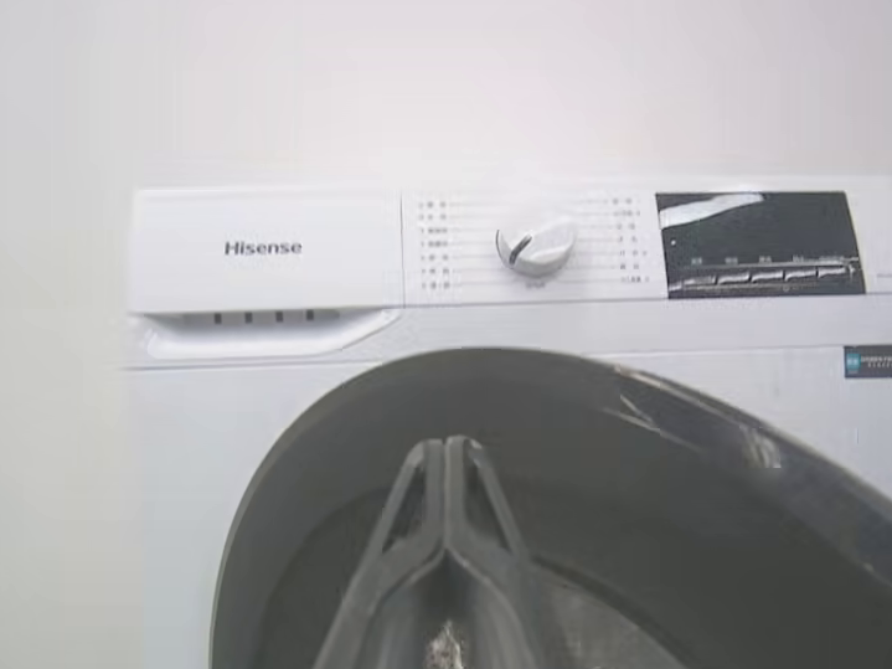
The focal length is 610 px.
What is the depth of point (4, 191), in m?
0.982
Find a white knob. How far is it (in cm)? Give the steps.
Position in the image: (536, 241)
Opposite edges: (496, 245), (573, 245)
Apparent size = 573 − 496 = 77 px
Actual size ≈ 5.4 cm
Distance from the camera = focal length × actual size / apparent size = 610 × 5.4 / 77 = 42.8 cm
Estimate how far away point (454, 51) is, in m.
1.007
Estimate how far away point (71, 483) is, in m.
1.015
